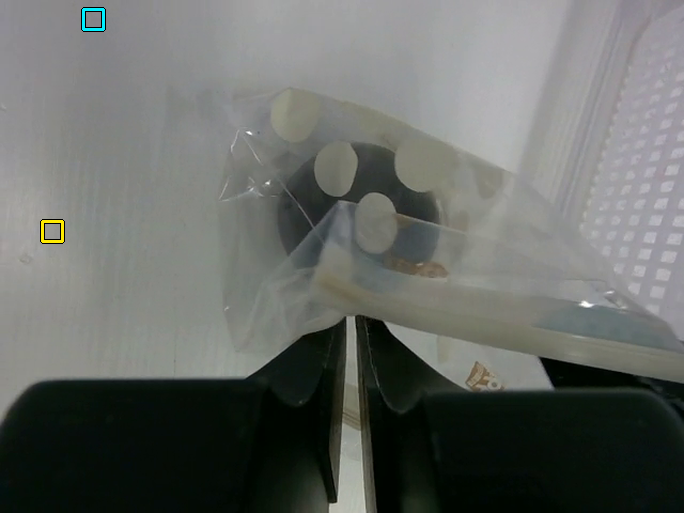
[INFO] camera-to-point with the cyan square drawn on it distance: 144 mm
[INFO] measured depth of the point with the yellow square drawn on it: 149 mm
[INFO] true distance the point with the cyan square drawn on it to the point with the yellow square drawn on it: 76 mm
